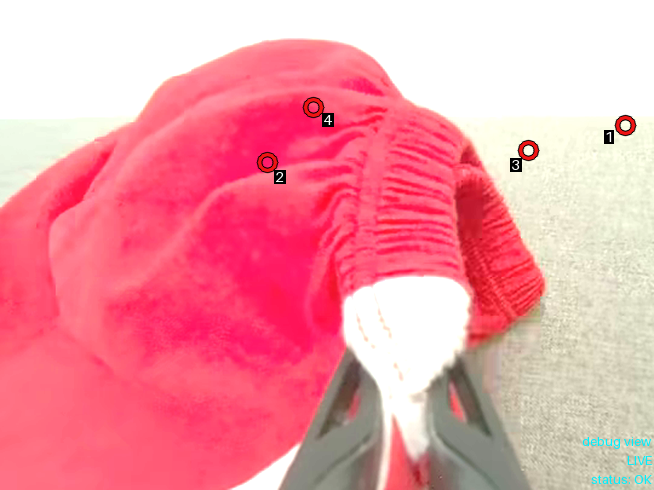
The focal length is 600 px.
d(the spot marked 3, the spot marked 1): 2.7 inches
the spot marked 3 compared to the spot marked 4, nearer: The spot marked 4
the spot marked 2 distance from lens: 6.1 inches
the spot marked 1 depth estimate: 13.4 inches
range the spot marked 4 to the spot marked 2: 0.7 inches
